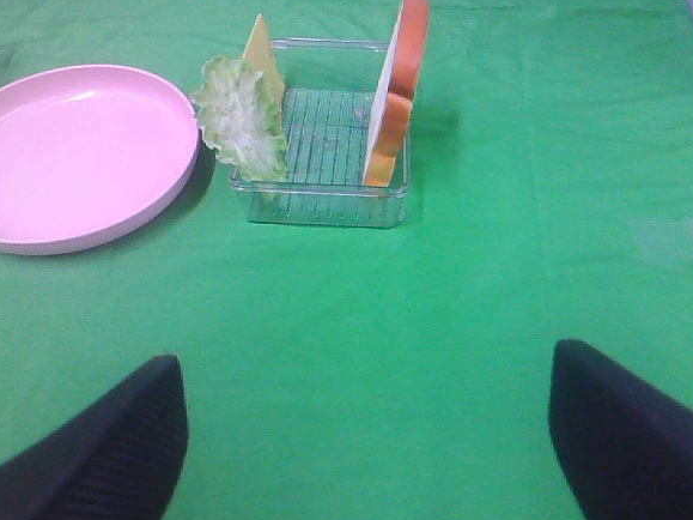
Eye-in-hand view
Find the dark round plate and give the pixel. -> I'd need a view that shows the dark round plate, and this one doesn't.
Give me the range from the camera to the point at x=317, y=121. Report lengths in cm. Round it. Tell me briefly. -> Along the camera's viewing axis, the point at x=317, y=121 is 54 centimeters out.
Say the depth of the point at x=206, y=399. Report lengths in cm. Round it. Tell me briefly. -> Looking through the camera, the point at x=206, y=399 is about 38 centimeters away.
